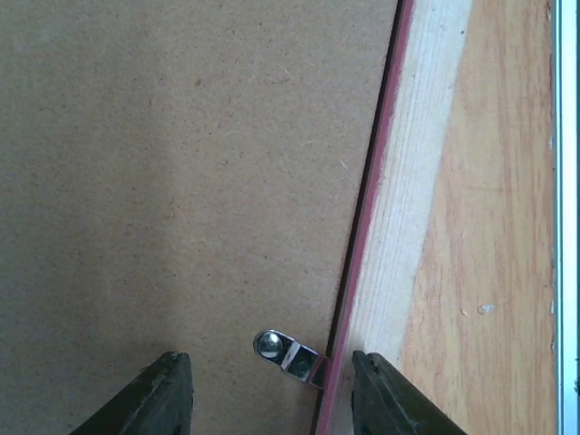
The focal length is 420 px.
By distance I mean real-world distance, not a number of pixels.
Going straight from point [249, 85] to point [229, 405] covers 0.086 metres.
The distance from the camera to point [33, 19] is 0.101 metres.
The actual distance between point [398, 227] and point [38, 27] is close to 0.105 metres.
